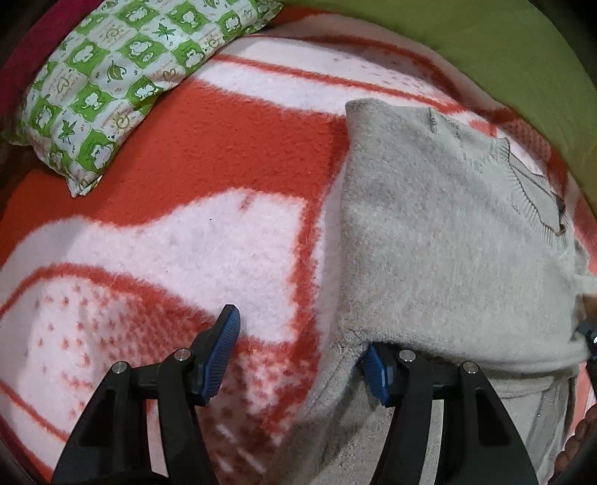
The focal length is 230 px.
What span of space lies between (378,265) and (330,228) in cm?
4.5

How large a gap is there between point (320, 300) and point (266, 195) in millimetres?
74

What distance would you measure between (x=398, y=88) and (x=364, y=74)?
0.126 feet

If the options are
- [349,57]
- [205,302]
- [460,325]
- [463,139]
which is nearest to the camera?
[460,325]

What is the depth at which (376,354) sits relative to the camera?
8.2cm

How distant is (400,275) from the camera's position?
10.3 cm

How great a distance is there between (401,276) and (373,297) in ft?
0.060

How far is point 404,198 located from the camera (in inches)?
4.65

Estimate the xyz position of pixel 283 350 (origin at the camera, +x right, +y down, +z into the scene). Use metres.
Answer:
(-0.006, 0.055, 0.117)

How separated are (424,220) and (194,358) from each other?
0.132 m

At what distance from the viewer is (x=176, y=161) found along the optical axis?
0.152m

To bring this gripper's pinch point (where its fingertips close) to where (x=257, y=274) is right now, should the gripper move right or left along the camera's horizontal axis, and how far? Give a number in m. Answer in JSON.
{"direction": "left", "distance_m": 0.021}

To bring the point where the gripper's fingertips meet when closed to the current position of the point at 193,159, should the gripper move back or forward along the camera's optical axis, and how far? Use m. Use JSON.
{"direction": "forward", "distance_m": 0.022}

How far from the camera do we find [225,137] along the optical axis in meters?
0.157

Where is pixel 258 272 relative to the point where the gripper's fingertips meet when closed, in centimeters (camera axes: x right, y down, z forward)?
(-2.0, -2.2, 0.0)

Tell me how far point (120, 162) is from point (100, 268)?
100mm

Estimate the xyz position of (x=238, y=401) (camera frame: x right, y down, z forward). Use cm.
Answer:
(-3.1, 8.3, 10.4)

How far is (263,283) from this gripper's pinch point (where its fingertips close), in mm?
23

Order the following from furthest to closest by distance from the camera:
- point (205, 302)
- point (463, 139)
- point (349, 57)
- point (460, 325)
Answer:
1. point (349, 57)
2. point (463, 139)
3. point (205, 302)
4. point (460, 325)

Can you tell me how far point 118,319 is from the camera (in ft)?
0.364

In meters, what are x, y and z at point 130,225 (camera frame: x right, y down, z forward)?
(-0.118, -0.018, 0.134)

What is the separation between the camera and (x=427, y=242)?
0.362 ft

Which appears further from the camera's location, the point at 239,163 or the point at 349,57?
the point at 349,57

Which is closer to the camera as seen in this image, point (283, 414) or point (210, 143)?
point (283, 414)

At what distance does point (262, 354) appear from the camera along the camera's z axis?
116mm

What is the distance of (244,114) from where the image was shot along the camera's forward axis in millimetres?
163

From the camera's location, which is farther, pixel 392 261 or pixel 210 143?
pixel 210 143
